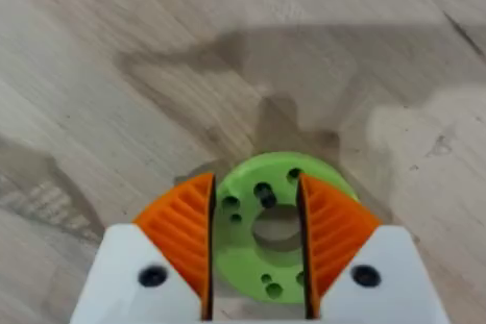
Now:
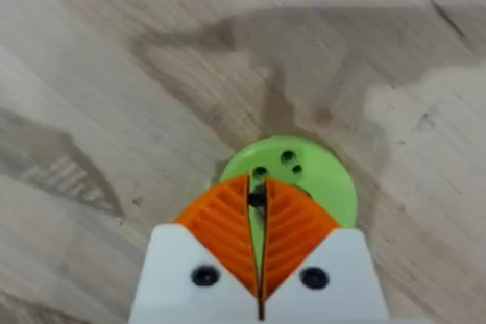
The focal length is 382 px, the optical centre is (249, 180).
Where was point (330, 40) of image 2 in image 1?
[336, 56]
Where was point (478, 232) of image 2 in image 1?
out of view
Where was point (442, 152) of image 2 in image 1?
[460, 178]
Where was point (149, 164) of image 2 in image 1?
[139, 189]
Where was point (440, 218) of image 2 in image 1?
[459, 251]
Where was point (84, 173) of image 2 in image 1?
[68, 198]
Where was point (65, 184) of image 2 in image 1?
[46, 211]
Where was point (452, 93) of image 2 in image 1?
[469, 114]
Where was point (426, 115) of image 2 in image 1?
[441, 137]
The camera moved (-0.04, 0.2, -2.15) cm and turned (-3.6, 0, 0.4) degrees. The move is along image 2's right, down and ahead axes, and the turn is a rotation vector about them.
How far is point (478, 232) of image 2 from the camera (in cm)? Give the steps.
Match in image 1: out of view, so can't triangulate
Depth ≈ 25.6 cm
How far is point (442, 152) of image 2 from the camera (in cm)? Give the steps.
Match in image 1: (460, 178)
Lens distortion: small
With the camera's turn undone = (460, 178) rotated by (3.6, 0, -0.4) degrees = (460, 152)
Shift in x = 460 - 442 = 18 px
Pixels from centre = 460 - 249 = 211 px
Depth = (focal length * move right - pixels from centre * move ahead) / shift = (382 * (-0.04) - 211 * (-2.15)) / 18 = (-15.28 - (-453.65)) / 18 = 438.37 / 18 = 24.4 cm
